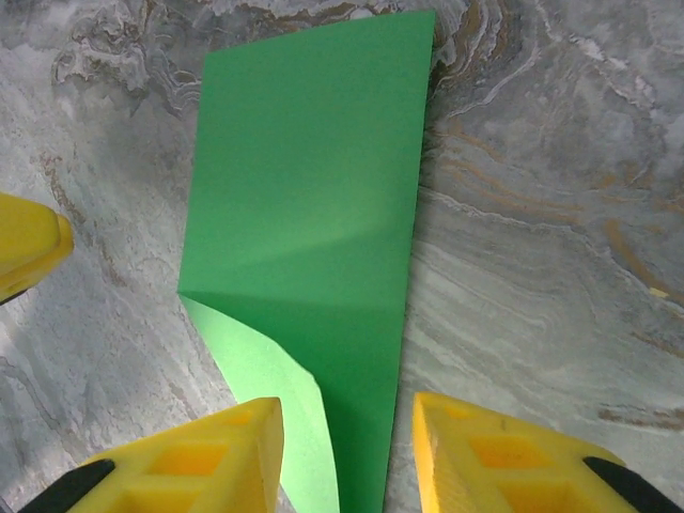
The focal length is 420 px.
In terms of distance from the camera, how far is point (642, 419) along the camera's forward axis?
10.4cm

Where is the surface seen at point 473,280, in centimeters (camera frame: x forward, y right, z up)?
(12.6, 4.0, -0.7)

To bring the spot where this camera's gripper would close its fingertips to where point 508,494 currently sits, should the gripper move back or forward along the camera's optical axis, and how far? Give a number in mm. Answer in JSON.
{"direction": "back", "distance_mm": 36}

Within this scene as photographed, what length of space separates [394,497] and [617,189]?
0.114 m

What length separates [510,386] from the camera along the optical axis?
0.120m

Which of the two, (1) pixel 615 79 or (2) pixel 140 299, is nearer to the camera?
(1) pixel 615 79

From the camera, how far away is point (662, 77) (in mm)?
106

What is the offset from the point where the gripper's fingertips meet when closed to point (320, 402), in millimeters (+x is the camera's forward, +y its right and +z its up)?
(42, -9, -12)

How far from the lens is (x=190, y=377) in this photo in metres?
0.186

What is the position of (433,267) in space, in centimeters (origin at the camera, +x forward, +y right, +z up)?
(13.3, 2.9, -0.3)

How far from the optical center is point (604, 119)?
0.112 meters

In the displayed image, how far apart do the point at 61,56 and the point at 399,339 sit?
27.9 centimetres

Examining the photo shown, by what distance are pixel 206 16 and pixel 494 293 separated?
179mm

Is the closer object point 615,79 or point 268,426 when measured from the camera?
point 268,426

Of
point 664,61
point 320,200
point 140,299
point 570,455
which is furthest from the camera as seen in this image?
point 140,299

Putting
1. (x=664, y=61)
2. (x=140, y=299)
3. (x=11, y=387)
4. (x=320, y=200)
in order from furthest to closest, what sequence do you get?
1. (x=11, y=387)
2. (x=140, y=299)
3. (x=320, y=200)
4. (x=664, y=61)

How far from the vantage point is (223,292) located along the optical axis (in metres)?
0.163

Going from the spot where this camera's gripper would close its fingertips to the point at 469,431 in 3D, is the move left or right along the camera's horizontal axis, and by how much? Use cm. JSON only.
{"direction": "right", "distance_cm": 2.1}

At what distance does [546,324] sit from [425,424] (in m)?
0.057

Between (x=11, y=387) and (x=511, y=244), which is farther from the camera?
(x=11, y=387)

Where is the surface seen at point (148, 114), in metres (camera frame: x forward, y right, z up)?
(0.212, -0.100, 0.073)

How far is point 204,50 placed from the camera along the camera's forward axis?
0.634ft

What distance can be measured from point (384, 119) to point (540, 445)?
10.6cm

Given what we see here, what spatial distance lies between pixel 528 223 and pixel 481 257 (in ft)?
0.053

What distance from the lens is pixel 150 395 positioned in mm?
200

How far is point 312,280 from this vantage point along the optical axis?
0.479ft

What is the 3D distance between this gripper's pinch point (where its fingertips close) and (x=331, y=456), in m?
0.051
